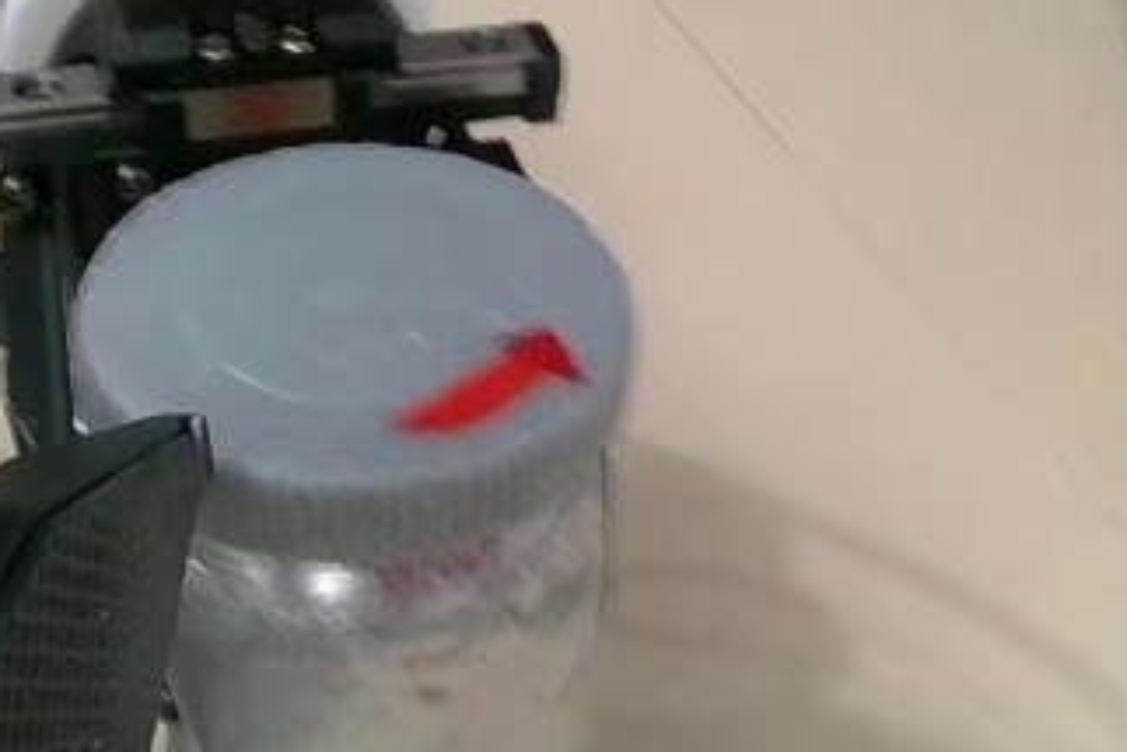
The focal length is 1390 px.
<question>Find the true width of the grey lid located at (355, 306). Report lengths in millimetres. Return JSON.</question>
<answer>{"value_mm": 48}</answer>
